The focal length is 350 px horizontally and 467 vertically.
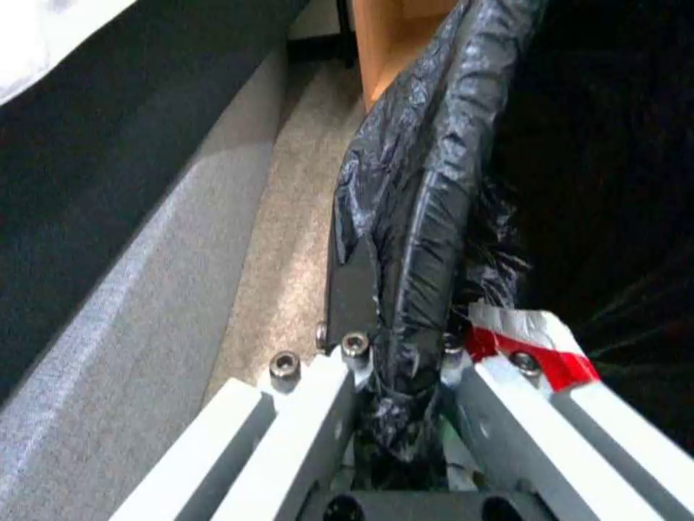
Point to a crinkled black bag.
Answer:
(427, 181)

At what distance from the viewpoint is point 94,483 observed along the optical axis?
0.882ft

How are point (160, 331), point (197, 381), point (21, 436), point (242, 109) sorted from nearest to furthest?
point (21, 436)
point (160, 331)
point (197, 381)
point (242, 109)

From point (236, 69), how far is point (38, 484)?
1.198 feet

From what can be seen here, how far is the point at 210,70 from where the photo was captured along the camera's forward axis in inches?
15.47

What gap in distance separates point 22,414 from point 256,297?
0.291 m

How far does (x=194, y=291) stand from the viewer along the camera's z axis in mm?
404

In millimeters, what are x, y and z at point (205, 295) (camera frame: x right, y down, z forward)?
(-171, 33, 431)

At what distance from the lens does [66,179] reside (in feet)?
0.828

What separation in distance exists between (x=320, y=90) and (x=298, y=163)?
0.228 m

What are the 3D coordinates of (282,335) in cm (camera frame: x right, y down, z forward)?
(-8.3, 7.5, 46.5)

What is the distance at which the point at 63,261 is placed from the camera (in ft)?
0.856

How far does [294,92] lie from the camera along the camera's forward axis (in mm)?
855

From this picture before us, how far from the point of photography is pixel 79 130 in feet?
0.836

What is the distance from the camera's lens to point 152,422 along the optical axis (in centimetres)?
33.3

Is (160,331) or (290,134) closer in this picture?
(160,331)

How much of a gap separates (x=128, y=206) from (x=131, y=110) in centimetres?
6.2

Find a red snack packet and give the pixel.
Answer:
(539,340)

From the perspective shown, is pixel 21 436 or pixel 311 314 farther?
pixel 311 314
